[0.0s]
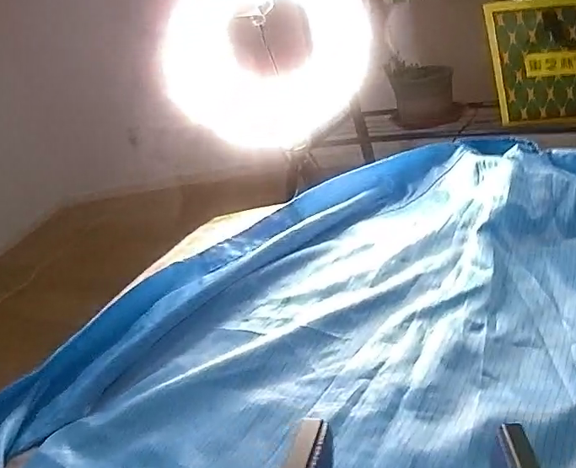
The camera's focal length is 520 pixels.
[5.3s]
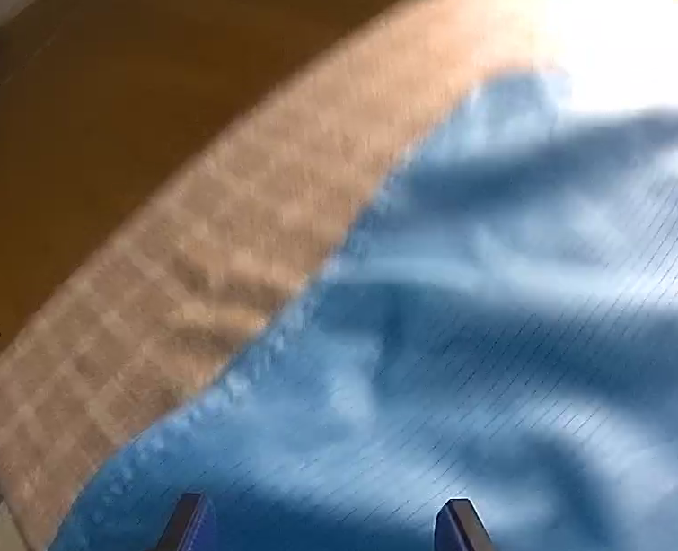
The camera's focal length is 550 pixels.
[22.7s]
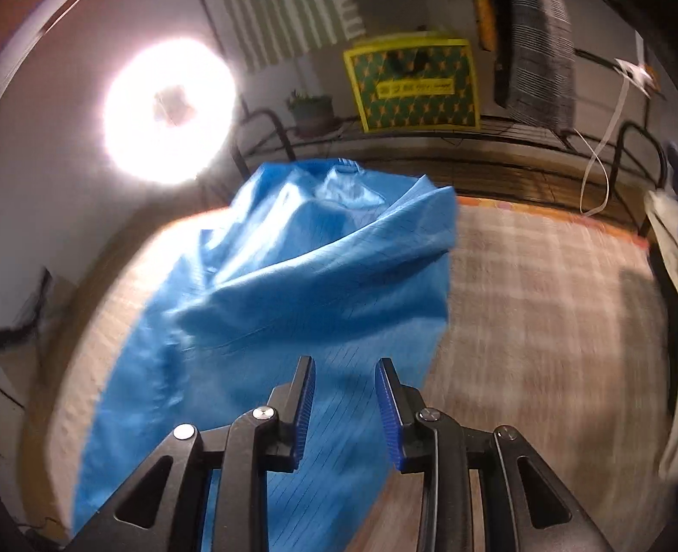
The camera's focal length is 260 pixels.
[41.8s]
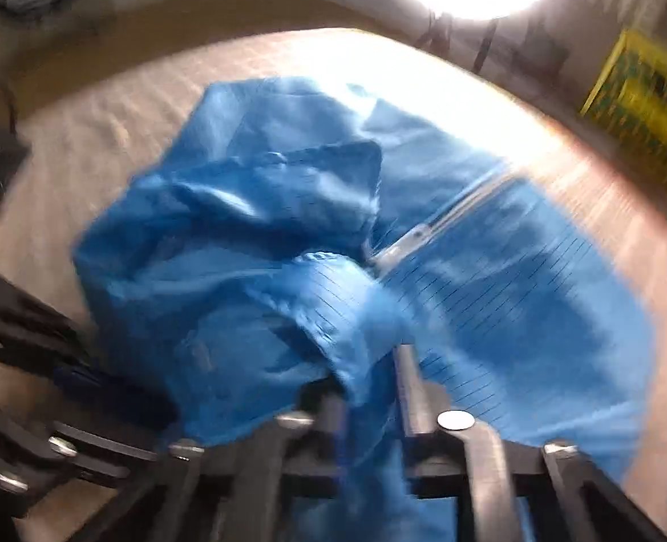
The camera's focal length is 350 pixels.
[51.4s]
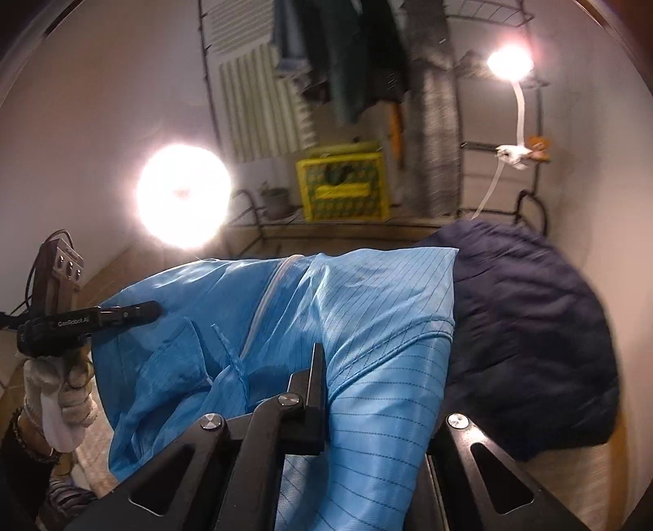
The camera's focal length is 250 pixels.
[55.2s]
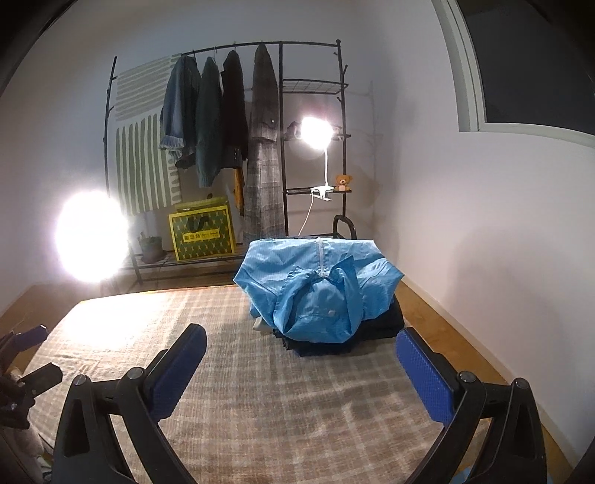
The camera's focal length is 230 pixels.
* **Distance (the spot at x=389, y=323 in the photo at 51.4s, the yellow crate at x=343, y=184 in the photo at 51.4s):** 901mm
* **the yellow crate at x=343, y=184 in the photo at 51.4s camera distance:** 913mm
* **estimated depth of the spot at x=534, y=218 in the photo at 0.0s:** 419mm
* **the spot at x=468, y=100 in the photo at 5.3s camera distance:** 346mm
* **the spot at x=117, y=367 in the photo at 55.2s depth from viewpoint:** 373mm
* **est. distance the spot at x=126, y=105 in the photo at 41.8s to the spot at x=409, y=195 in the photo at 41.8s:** 348mm
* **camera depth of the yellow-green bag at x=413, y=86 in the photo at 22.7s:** 522mm
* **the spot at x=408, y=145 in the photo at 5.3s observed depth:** 352mm
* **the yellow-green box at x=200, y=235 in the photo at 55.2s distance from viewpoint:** 1127mm
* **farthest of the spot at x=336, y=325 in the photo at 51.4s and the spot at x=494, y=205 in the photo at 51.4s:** The spot at x=494, y=205 in the photo at 51.4s
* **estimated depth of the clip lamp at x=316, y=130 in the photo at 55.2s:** 930mm
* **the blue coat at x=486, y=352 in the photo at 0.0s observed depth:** 316mm
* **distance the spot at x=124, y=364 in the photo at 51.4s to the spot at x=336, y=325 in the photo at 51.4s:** 143mm
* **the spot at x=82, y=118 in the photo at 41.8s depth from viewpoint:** 318mm
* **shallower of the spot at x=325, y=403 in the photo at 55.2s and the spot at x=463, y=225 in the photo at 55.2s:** The spot at x=325, y=403 in the photo at 55.2s
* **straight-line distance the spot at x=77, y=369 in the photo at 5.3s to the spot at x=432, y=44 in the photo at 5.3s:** 358mm
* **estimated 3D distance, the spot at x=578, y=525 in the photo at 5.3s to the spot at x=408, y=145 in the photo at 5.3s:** 250mm
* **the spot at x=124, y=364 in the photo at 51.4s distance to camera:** 120mm
